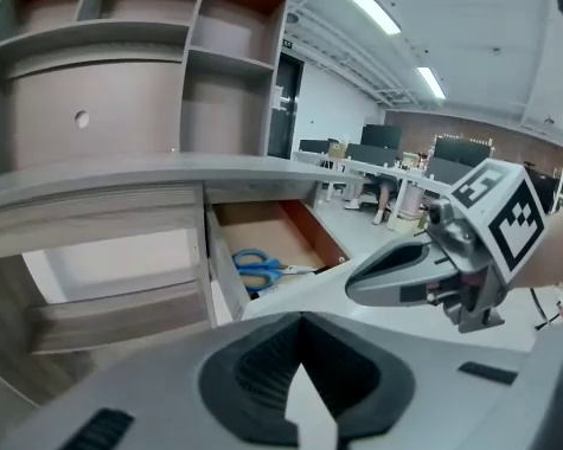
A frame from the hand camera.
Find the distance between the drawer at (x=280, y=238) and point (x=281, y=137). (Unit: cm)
about 357.6 centimeters
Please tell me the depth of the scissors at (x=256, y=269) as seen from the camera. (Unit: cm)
about 26.3 centimeters
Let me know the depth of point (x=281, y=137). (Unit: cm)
about 342.9 centimeters
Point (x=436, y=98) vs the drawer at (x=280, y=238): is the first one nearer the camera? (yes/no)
no
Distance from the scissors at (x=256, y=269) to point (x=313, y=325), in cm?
about 18.3 centimeters
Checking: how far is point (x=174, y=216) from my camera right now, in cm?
about 20.6 centimeters
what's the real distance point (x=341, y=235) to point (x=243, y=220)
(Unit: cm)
about 163.7 centimeters
